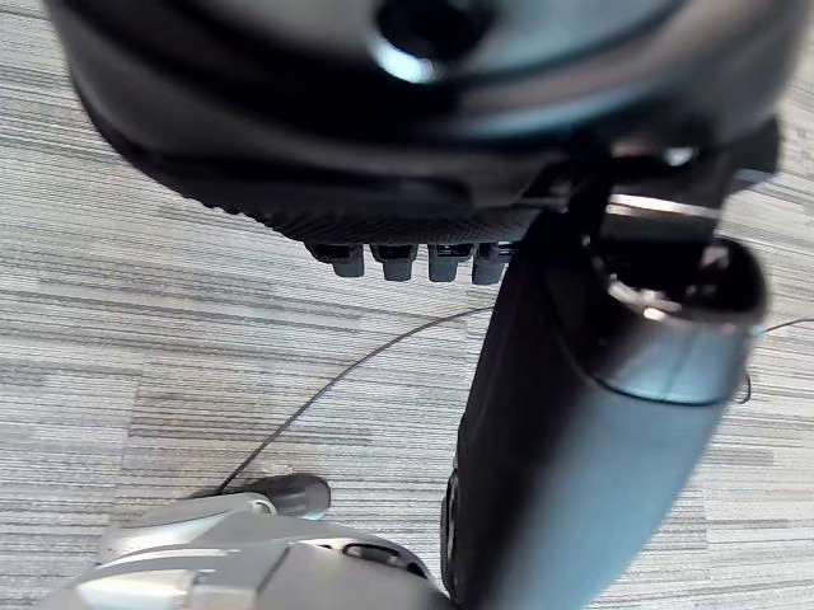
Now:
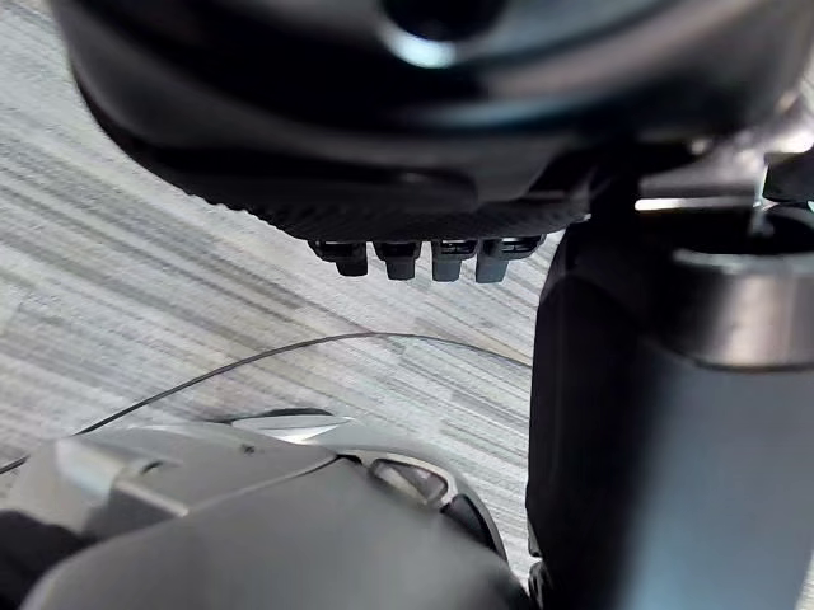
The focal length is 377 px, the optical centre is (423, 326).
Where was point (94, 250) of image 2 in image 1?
[175, 297]
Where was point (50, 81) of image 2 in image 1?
[74, 161]
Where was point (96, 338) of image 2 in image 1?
[207, 371]
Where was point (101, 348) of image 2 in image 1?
[214, 379]
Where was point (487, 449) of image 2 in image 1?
hidden
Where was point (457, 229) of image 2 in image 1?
on the gripper
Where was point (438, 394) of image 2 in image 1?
hidden
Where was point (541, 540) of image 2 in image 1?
on the gripper
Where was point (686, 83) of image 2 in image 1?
on the gripper
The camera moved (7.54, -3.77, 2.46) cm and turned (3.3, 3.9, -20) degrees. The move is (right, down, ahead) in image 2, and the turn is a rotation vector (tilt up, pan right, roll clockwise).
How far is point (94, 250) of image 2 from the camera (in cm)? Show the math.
Same point in image 1: (175, 297)
Lens distortion: small
Corrected for the turn = (175, 297) rotated by (-3.3, -3.9, 20) degrees = (162, 227)
Disparity in x = 162 - 94 = 68 px
Pixels from centre = 162 - 423 = -261 px
Depth = (focal length * move right - pixels from centre * move ahead) / disparity = (377 * 7.54 - (-261) * 2.46) / 68 = (2842.58 - (-642.06)) / 68 = 3484.64 / 68 = 51.2 cm
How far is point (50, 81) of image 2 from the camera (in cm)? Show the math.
Same point in image 1: (74, 161)
Lens distortion: too large to triangulate
Estimated depth ~ 48.9 cm
